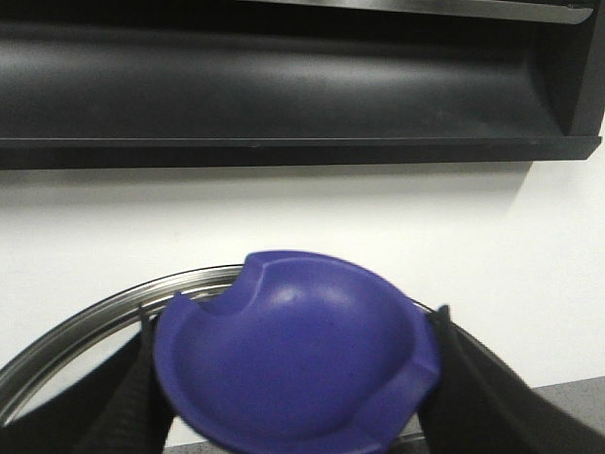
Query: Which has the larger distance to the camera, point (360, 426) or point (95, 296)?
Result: point (95, 296)
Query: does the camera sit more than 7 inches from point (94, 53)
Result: yes
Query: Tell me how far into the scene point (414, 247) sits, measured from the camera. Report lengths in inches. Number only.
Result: 19.7
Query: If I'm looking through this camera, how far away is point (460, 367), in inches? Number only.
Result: 3.5
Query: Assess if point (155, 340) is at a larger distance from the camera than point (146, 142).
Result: no
